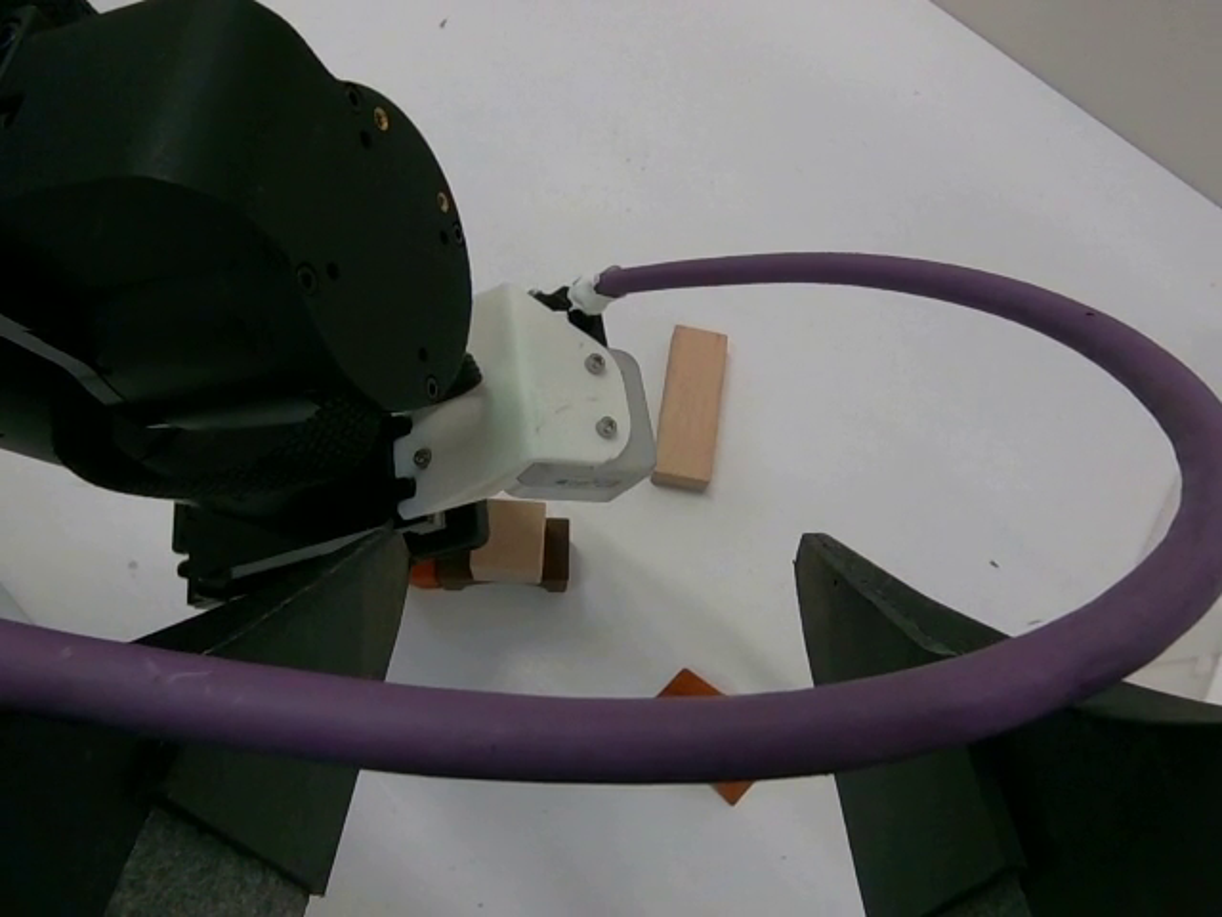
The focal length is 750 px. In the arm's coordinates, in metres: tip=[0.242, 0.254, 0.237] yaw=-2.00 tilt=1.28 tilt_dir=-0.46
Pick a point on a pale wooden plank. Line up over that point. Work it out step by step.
Pale wooden plank: pixel (688, 405)
Spot straight below the gripper: (571, 680)
Error right in the picture ≈ 0.056 m
Error up in the picture ≈ 0.139 m
Picture right, in the arm's axes = (cos(yaw), sin(yaw)) = (cos(-2.00), sin(-2.00)) = (-0.416, -0.909)
Picture up, in the arm's axes = (-sin(yaw), cos(yaw)) = (0.909, -0.416)
Move = error right · picture right + error up · picture up = 0.056 · (-0.416, -0.909) + 0.139 · (0.909, -0.416) = (0.103, -0.109) m
Target = tip + move = (0.242, 0.254) + (0.103, -0.109) = (0.345, 0.145) m
Distance to move = √(0.103² + (-0.109)²) = 0.150 m
Lined up before moving (within 0.02 m)? 0.150 ≥ 0.02, so no
